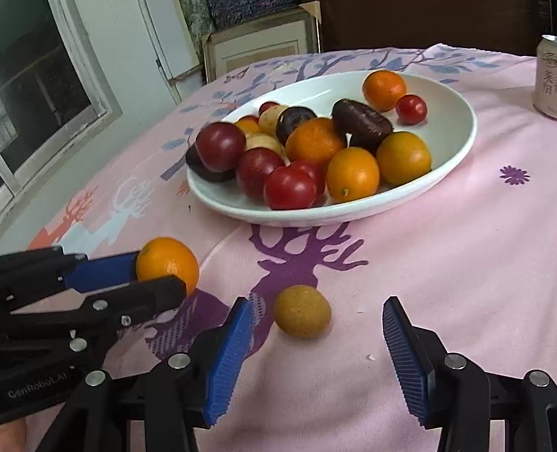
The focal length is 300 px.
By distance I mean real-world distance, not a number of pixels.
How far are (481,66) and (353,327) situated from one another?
0.425 m

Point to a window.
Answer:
[1, 77]

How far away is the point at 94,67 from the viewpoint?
3.344 ft

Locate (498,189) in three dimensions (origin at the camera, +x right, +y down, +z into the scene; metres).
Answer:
(0.156, -0.027, 0.172)

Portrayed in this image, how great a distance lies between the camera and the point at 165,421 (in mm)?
56

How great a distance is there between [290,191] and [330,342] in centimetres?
8.5

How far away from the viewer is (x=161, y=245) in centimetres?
15.3

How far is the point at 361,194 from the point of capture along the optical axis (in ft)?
0.564

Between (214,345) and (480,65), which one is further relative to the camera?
(480,65)

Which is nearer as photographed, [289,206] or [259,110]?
[289,206]

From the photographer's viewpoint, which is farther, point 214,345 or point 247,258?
point 247,258

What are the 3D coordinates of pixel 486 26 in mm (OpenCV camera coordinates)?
(652, -672, 643)

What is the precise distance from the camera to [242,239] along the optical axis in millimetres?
219

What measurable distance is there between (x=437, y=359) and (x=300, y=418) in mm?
79

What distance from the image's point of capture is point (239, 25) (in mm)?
1153

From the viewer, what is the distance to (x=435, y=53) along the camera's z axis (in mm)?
391

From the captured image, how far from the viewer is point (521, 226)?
14.5 centimetres

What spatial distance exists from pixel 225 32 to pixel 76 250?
4.288ft
